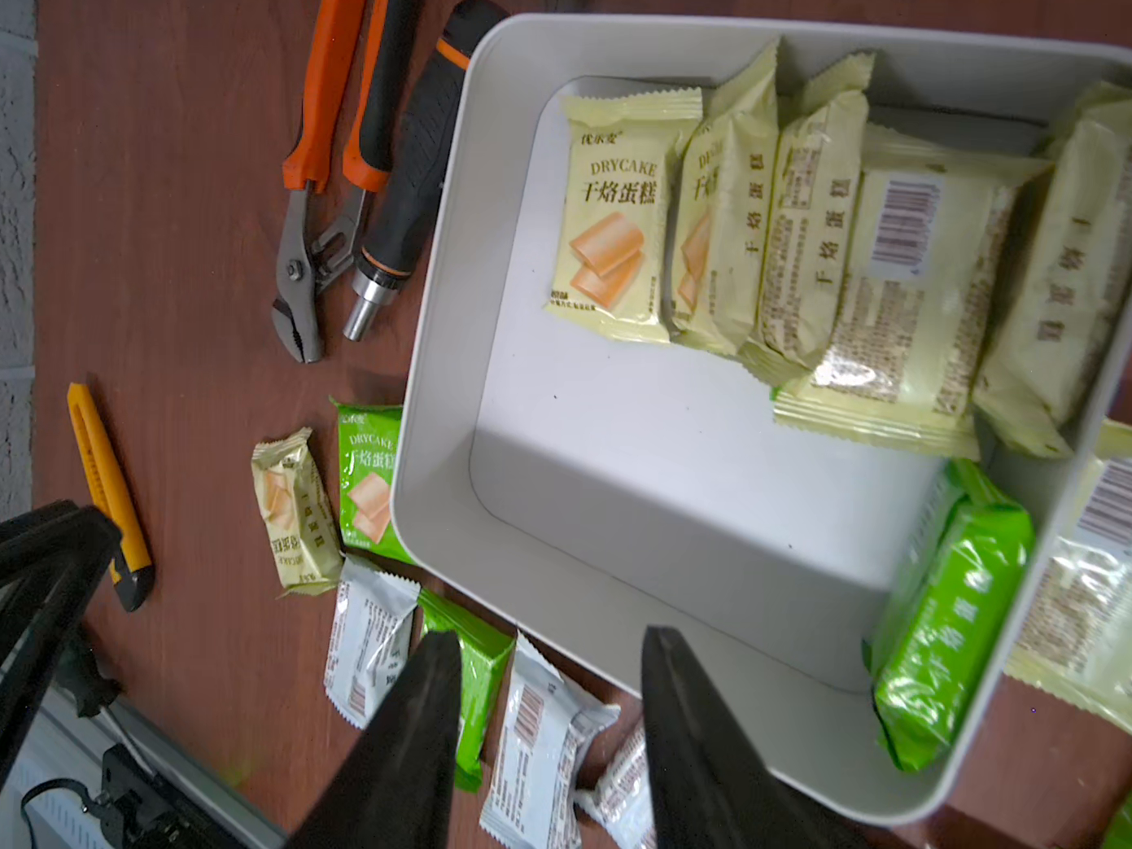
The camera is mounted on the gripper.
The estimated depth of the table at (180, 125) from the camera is 36.1 cm.
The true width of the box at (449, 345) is 19.6 cm.
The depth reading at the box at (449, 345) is 22.3 cm.
